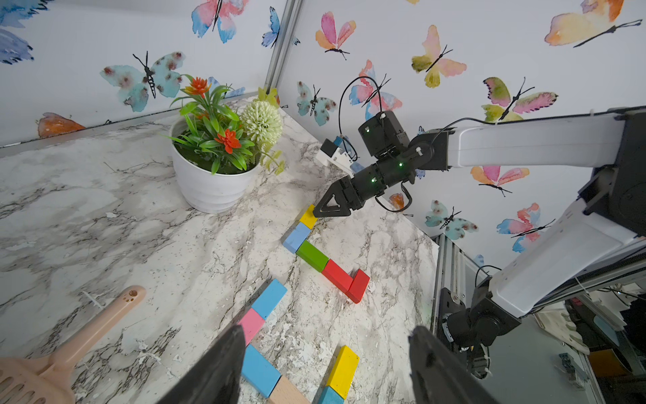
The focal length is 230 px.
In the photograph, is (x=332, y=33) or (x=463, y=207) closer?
(x=332, y=33)

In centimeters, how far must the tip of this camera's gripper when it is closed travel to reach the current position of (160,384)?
28.4

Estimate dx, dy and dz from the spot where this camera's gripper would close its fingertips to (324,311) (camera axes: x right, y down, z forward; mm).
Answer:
(-3, 125, 305)

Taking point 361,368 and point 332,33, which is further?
point 332,33

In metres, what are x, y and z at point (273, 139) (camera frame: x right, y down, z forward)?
(-0.085, -0.100, 0.365)

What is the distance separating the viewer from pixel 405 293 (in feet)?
1.71

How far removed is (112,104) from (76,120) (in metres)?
0.06

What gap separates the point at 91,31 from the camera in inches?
13.18

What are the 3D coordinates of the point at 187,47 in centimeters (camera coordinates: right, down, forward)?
(-28.7, -30.7, 46.9)

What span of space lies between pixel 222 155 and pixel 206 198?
0.274ft

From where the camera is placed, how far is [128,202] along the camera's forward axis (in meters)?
0.35

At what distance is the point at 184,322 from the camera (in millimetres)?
298

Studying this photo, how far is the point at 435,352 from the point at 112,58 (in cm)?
56.5

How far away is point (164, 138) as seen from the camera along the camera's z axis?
1.465ft

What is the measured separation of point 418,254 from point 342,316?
12.47 inches

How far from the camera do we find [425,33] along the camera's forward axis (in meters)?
0.54

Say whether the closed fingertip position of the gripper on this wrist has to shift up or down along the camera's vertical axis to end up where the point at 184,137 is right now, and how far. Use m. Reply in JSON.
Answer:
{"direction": "up", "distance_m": 0.135}

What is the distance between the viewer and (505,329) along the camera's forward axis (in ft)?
1.32

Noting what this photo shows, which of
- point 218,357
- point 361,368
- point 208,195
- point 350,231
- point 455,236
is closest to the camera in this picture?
point 218,357

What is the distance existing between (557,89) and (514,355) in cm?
59.5

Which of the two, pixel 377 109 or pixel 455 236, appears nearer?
pixel 377 109

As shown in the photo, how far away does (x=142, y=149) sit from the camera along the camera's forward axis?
16.12 inches

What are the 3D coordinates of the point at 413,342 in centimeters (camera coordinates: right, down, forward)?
(3.4, 5.0, 8.9)

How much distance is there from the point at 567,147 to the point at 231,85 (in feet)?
2.32

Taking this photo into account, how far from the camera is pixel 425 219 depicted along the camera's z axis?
0.76m

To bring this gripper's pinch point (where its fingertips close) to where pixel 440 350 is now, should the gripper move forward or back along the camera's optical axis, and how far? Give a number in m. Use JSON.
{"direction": "back", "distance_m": 0.019}

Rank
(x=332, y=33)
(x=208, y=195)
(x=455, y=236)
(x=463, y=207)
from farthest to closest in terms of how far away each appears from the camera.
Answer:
1. (x=455, y=236)
2. (x=463, y=207)
3. (x=332, y=33)
4. (x=208, y=195)
